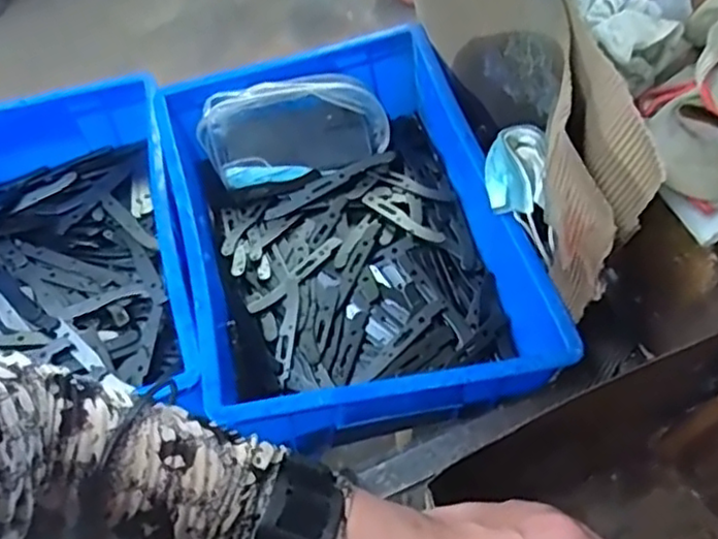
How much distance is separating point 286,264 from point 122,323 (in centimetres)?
17.3

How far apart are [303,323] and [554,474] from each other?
26.3 cm

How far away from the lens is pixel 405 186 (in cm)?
73.4

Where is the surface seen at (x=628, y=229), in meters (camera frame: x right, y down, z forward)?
(0.171, -0.025, 0.424)

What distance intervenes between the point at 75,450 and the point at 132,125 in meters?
0.59

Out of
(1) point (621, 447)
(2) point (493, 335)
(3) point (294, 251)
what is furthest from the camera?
(3) point (294, 251)

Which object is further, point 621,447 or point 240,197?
point 240,197

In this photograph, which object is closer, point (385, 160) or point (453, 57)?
point (453, 57)

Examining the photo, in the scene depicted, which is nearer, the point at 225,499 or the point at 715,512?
the point at 225,499

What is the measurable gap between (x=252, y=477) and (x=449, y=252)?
40.4 centimetres

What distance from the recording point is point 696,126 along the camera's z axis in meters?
0.43

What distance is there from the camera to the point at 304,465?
1.078ft

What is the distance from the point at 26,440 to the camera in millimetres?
278

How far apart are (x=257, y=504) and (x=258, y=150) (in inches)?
19.66

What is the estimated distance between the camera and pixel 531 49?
21.41 inches

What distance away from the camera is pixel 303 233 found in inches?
28.33

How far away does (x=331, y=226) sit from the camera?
0.72 meters

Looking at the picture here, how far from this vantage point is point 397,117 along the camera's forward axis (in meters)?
0.83

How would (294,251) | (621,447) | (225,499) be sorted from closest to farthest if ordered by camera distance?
(225,499)
(621,447)
(294,251)

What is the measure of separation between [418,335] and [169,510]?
37.0 cm

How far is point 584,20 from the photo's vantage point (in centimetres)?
44.2

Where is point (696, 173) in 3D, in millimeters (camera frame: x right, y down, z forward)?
(213, -60, 422)

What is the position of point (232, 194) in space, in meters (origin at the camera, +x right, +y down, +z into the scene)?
(-0.142, -0.084, 0.753)
